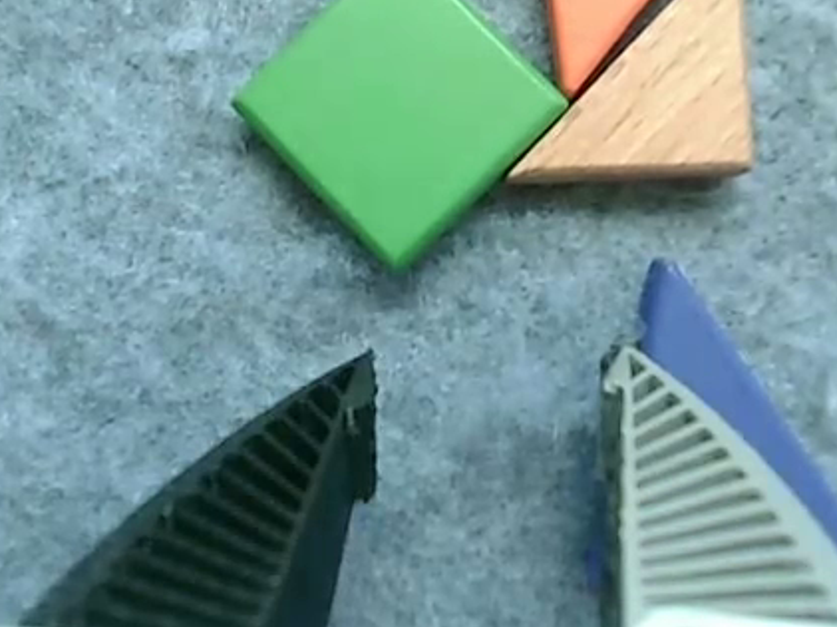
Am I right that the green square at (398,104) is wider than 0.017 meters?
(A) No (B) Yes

(B)

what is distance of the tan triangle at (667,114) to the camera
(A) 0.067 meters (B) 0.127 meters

(B)

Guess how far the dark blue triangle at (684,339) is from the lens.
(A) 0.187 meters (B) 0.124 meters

(B)

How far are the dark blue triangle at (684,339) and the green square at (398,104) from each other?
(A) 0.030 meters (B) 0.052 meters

(B)

